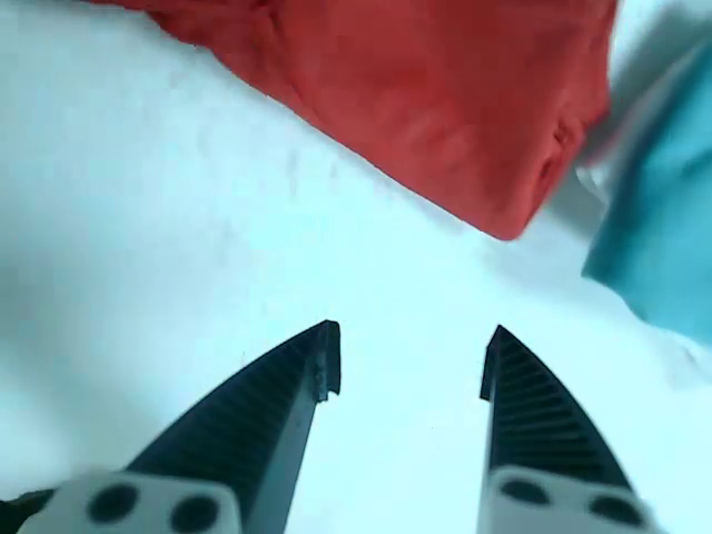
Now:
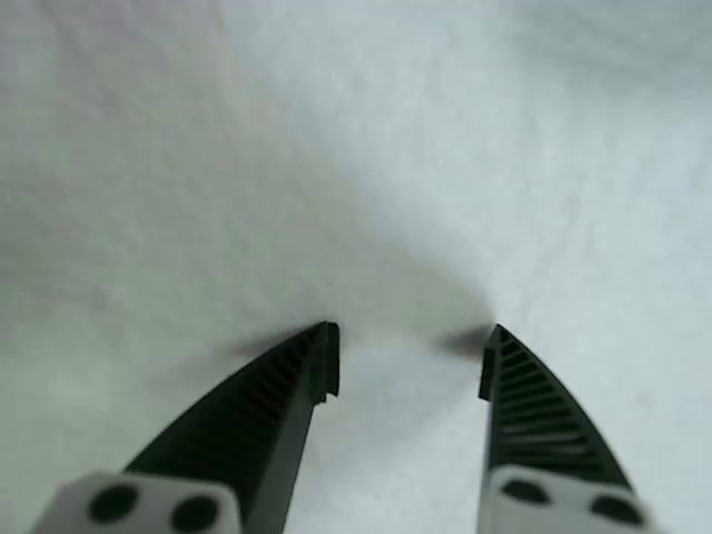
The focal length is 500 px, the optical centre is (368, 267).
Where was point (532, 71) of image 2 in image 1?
[492, 271]
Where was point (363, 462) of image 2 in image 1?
[357, 419]
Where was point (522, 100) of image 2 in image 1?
[484, 281]
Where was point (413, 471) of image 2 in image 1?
[379, 431]
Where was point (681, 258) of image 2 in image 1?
hidden
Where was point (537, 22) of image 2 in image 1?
[501, 252]
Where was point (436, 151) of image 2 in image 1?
[439, 291]
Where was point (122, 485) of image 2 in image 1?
on the gripper
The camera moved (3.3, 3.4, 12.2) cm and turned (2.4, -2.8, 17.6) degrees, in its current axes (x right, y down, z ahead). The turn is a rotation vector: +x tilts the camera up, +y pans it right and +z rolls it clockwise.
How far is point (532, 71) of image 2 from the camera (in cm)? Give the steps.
Same point in image 1: (492, 271)
Lens distortion: small
Without the rotation = (492, 271) rotated by (-2.4, 2.8, -17.6) degrees = (516, 250)
Shift in y = 250 - 71 = 179 px
Pixels from centre = 250 - 267 = -17 px
Depth = (focal length * move down - pixels from centre * move ahead) / shift = (500 * 3.4 - (-17) * 12.2) / 179 = (1700 - (-207.4)) / 179 = 1907.4 / 179 = 10.7 cm
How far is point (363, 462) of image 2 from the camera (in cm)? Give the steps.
Same point in image 1: (357, 419)
Lens distortion: small
Without the rotation = (357, 419) rotated by (-2.4, 2.8, -17.6) degrees = (432, 435)
Shift in x = 432 - 363 = 69 px
Pixels from centre = 432 - 368 = 64 px
Depth = (focal length * move right - pixels from centre * move ahead) / shift = (500 * 3.3 - 64 * 12.2) / 69 = (1650 - 780.8) / 69 = 869.2 / 69 = 12.6 cm
